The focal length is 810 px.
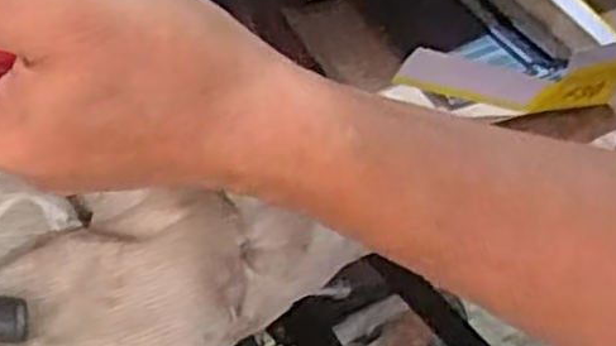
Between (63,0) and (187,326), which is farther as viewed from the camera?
(187,326)

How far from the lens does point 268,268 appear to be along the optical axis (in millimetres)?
342

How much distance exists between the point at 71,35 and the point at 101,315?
0.411 feet

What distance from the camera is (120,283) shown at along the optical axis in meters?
0.311

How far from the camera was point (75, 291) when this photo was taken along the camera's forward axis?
1.048 ft

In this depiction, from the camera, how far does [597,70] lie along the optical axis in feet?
1.560

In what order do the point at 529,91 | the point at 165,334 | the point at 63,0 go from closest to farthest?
1. the point at 63,0
2. the point at 165,334
3. the point at 529,91

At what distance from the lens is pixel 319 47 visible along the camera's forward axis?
1.680 feet

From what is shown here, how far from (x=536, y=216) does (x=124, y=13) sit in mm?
143

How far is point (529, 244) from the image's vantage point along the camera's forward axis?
271 millimetres

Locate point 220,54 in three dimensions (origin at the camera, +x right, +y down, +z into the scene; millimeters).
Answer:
(-26, -35, 244)

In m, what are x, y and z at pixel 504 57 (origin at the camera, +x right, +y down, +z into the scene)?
(0.108, -0.065, 0.508)

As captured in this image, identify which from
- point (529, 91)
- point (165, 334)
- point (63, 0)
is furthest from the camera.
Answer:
point (529, 91)

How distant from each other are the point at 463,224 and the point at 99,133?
0.381ft

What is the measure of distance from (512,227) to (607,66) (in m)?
0.235

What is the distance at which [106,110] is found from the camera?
0.782 ft

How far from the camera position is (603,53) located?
0.471m

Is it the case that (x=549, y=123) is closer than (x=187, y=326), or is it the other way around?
(x=187, y=326)

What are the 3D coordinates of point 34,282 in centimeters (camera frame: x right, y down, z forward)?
(-11.3, 4.5, 32.2)

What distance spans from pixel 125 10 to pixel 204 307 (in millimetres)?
128

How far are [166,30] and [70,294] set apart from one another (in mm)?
135

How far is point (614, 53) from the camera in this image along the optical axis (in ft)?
1.565

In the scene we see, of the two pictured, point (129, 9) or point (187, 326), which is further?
point (187, 326)
